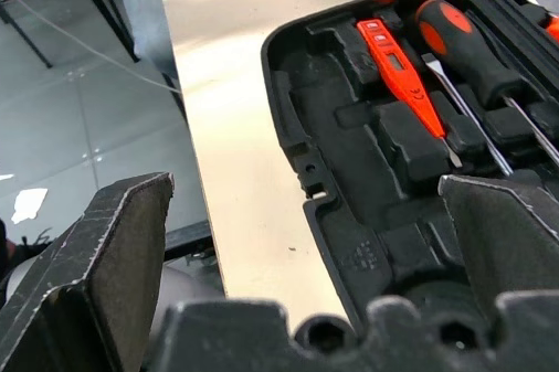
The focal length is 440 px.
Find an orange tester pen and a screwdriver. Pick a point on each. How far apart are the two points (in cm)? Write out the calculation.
Orange tester pen: at (401, 65), depth ≈ 25.4 cm
Screwdriver: at (482, 54), depth ≈ 24.4 cm
Difference across the image ≈ 4.3 cm
Depth difference = 25.4 − 24.4 = 1.0 cm
Distance = √(difference across the image² + depth difference²) = √(4.3² + 1.0²) = 4.4 cm
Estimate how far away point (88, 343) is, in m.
0.06
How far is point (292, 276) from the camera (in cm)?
21.2
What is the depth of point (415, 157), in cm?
21.5
